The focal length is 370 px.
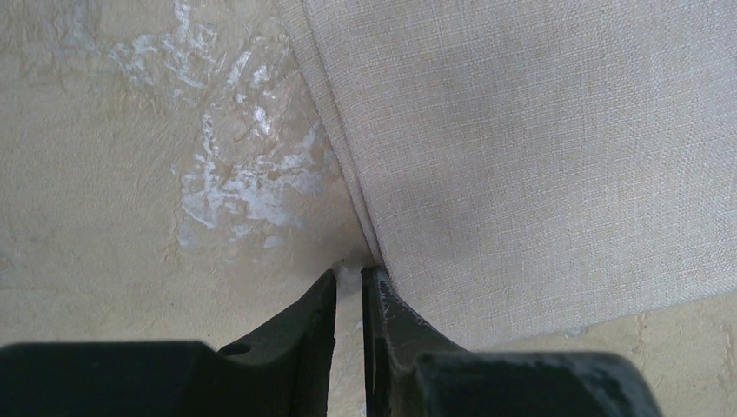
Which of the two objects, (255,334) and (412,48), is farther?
(412,48)

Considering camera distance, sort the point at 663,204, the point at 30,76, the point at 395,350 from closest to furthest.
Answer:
the point at 395,350, the point at 30,76, the point at 663,204

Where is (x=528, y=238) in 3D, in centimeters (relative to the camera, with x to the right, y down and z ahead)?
(6.0, 1.0, 14.5)

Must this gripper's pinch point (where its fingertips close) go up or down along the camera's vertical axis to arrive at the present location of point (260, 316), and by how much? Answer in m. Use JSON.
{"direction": "down", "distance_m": 0.019}

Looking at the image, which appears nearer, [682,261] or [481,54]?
[481,54]

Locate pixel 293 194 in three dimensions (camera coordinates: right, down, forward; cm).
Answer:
(-2.9, -0.7, 13.5)

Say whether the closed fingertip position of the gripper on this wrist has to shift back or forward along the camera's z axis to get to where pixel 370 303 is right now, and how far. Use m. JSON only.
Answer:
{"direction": "back", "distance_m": 0.040}

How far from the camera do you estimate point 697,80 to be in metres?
0.123

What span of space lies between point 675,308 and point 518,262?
0.261ft

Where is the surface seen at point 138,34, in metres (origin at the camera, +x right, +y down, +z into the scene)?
(-0.072, -0.054, 0.113)

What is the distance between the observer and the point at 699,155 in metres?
0.134

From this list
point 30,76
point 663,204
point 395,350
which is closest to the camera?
point 395,350

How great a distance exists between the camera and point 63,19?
0.110m

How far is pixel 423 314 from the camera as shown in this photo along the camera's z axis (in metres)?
0.157

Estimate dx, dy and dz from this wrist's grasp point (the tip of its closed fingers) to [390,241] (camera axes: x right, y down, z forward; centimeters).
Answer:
(1.4, -1.4, -0.5)

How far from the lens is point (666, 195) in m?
0.140

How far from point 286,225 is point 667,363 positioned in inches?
7.46

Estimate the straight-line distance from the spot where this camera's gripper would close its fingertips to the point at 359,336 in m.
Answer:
0.033

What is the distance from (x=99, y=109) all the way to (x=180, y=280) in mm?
68

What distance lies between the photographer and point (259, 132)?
0.126m

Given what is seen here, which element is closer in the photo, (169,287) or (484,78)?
(484,78)

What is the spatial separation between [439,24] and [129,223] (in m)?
0.130

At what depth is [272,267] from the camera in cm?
14.7

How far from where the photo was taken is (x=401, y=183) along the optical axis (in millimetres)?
134

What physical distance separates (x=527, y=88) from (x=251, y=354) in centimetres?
11.4

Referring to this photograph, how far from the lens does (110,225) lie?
13.8 cm

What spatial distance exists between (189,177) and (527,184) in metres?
0.122
